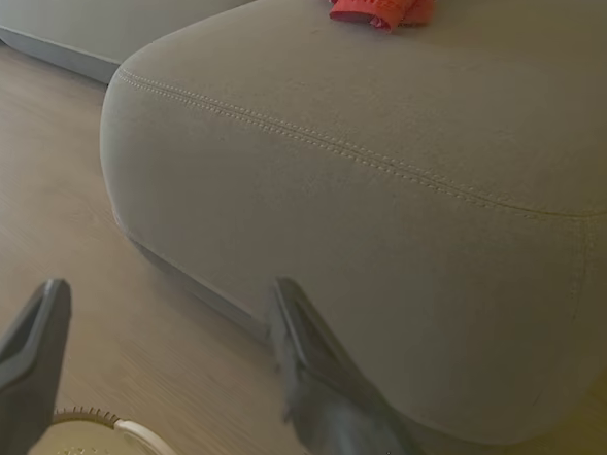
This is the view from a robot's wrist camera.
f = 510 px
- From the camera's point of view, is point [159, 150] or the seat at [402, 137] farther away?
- Point [159, 150]
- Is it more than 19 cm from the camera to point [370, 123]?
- Yep
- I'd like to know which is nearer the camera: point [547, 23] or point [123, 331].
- Point [547, 23]
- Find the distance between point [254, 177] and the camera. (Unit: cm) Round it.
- 49 cm
